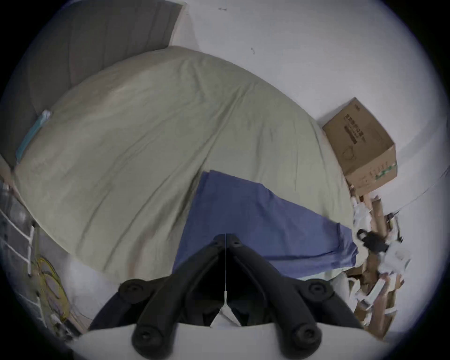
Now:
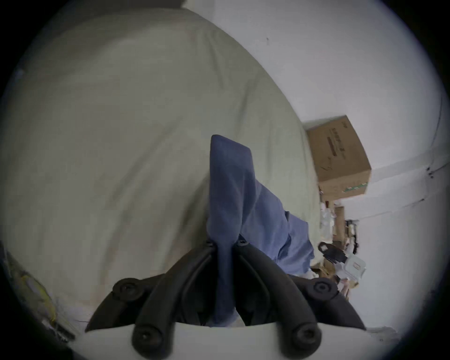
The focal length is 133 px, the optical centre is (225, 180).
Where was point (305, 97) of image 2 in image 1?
[308, 92]
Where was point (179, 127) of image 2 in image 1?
[162, 131]
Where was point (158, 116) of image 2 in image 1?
[147, 127]
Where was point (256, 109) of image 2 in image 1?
[241, 109]
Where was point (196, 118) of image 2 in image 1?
[176, 124]
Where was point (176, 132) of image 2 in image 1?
[159, 135]
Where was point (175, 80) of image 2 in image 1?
[161, 102]
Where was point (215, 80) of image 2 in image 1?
[197, 95]
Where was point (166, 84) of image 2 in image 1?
[154, 107]
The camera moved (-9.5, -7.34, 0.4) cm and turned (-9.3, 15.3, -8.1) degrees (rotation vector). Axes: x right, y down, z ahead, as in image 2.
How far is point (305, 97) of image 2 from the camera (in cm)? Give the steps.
In image 1: (308, 92)
Lens distortion: too large to triangulate
Depth ~ 82.2 cm
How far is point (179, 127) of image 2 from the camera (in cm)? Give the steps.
In image 1: (162, 131)
Lens distortion: too large to triangulate
Depth ~ 16.5 cm
